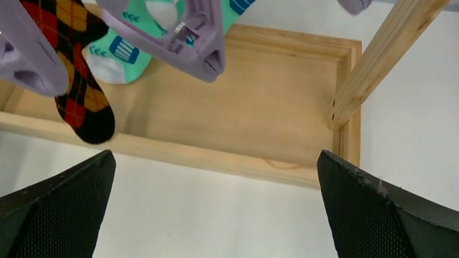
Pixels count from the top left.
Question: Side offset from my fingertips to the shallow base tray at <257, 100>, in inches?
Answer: 2.3 in right.

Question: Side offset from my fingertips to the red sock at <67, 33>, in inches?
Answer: 6.8 in left.

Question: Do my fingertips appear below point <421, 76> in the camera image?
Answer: Yes.

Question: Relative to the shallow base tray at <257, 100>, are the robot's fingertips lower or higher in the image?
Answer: The robot's fingertips are lower in the image.

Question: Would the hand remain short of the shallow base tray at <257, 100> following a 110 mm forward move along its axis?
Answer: yes

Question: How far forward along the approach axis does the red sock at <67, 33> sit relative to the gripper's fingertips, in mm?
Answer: Estimated 229 mm.

